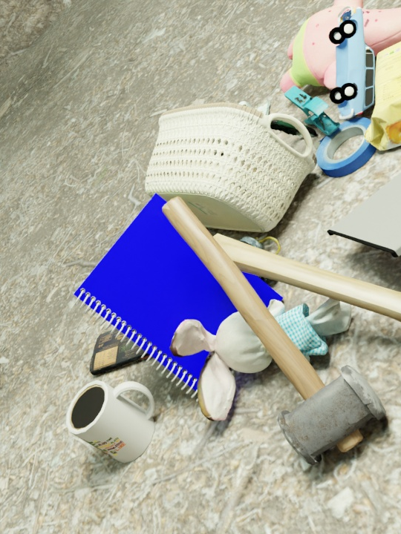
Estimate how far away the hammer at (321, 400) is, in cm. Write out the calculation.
Edges: (170, 201), (354, 447)
Real span parallel to the image plane ≈ 32.7 cm
Apparent span = √((354 − 170)² + (447 − 201)²) = 307 px
Focal length ≈ 680 px
Distance from the camera = focal length × real span / apparent span = 680 × 32.7 / 307 = 72.4 cm
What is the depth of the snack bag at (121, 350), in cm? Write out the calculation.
Edges: (89, 368), (143, 351)
Real span parallel to the image plane ≈ 8.6 cm
Apparent span = √((143 − 89)² + (368 − 351)²) = 57 px
Distance from the camera = focal length × real span / apparent span = 680 × 8.6 / 57 = 102.6 cm
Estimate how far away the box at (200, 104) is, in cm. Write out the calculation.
Edges: (159, 121), (270, 100)
Real span parallel to the image plane ≈ 19.6 cm
Apparent span = √((270 − 159)² + (121 − 100)²) = 113 px
Distance from the camera = focal length × real span / apparent span = 680 × 19.6 / 113 = 117.9 cm
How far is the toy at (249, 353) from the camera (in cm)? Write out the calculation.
Edges: (199, 405), (350, 306)
Real span parallel to the image plane ≈ 21.2 cm
Apparent span = √((350 − 199)² + (405 − 306)²) = 181 px
Distance from the camera = focal length × real span / apparent span = 680 × 21.2 / 181 = 79.6 cm
